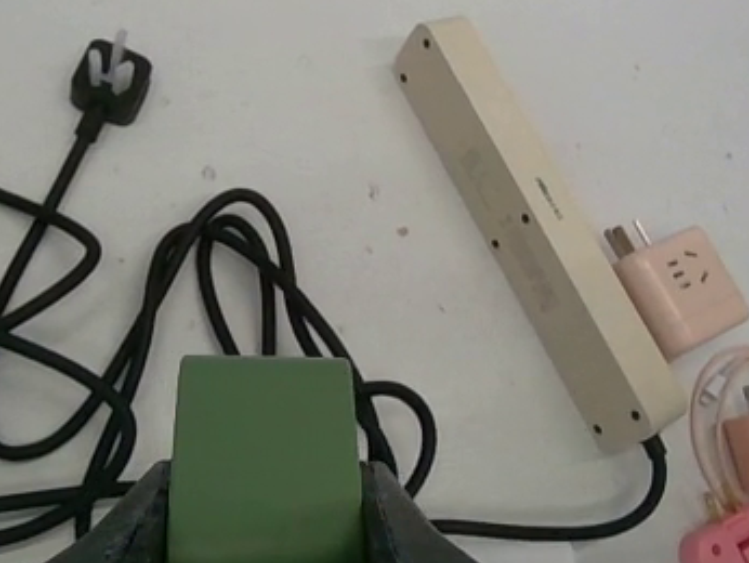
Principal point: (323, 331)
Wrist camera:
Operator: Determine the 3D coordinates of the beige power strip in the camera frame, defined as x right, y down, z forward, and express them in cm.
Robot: (14.7, 2.4, 41.8)
